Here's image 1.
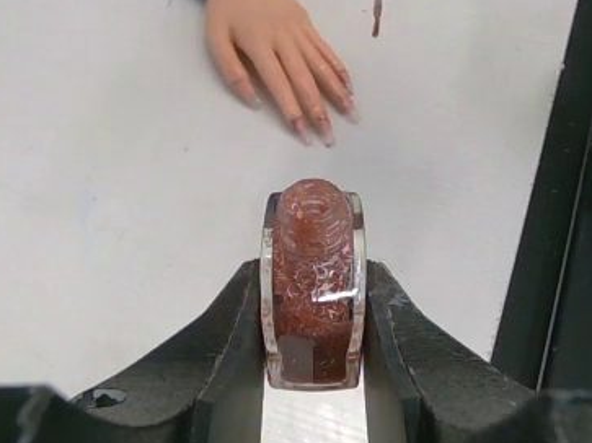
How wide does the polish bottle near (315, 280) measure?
approx. 0.8 inches
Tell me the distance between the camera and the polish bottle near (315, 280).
approx. 4.9 inches
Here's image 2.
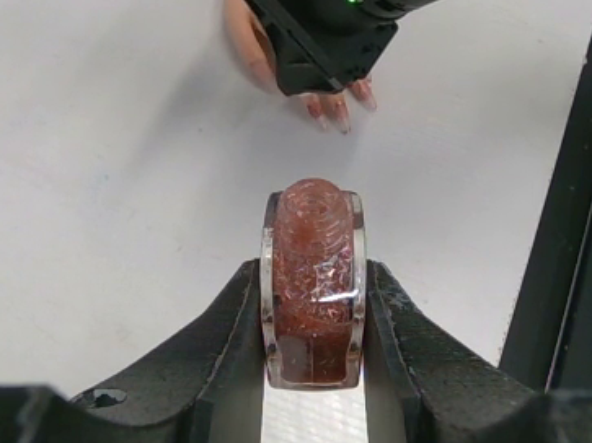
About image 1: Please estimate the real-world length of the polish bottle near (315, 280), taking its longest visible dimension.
approx. 1.8 inches
